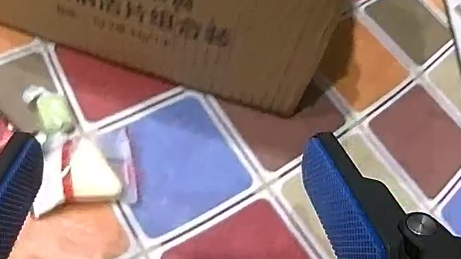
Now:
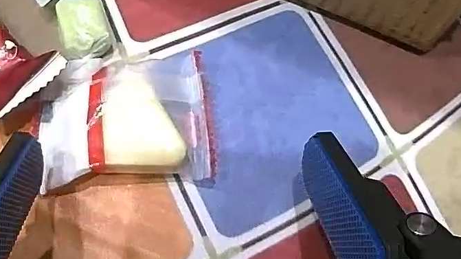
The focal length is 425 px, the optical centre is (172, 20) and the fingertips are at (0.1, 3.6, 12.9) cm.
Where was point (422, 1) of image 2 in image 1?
[273, 85]
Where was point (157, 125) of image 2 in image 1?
[104, 171]
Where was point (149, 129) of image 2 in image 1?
[100, 174]
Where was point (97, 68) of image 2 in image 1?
[65, 140]
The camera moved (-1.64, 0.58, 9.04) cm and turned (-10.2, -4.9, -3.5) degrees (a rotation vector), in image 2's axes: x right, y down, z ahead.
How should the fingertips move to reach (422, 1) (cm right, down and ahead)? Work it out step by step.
In image 1: (273, 85)
Lens distortion: too large to triangulate
Estimated depth ≈ 13.3 cm
Right of the camera ≈ 9.0 cm
Down from the camera ≈ -0.7 cm
Offset = (right, down, depth) - fingertips = (9.0, -0.7, 13.3) - (0.1, 3.6, 12.9) = (8.9, -4.3, 0.4) cm
If I closed now, would that point be between the fingertips? no
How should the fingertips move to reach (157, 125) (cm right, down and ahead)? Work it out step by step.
In image 1: (104, 171)
Lens distortion: too large to triangulate
Estimated depth ≈ 12.9 cm
Right of the camera = (x - centre x) * depth / focal length = (157 - 172) * 12.9 / 425 = -0.5 cm
Down from the camera = (y - centre y) * depth / focal length = (125 - 20) * 12.9 / 425 = 3.2 cm
Offset = (right, down, depth) - fingertips = (-0.5, 3.2, 12.9) - (0.1, 3.6, 12.9) = (-0.6, -0.4, 0.0) cm
If I closed now, would that point be between the fingertips? yes
